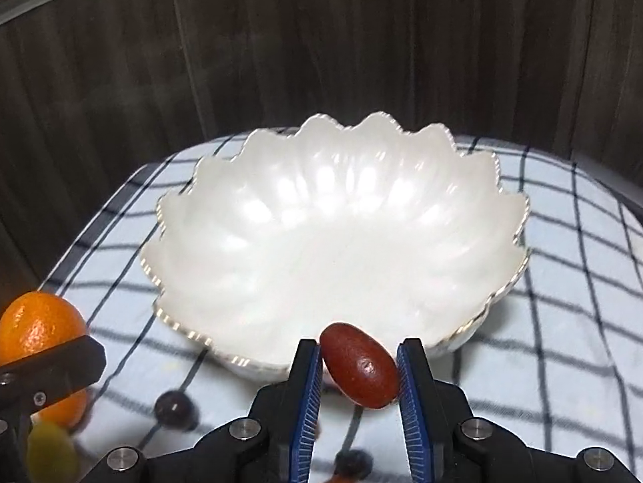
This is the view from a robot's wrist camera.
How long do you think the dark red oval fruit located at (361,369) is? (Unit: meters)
The overall length of the dark red oval fruit located at (361,369) works out to 0.028 m.

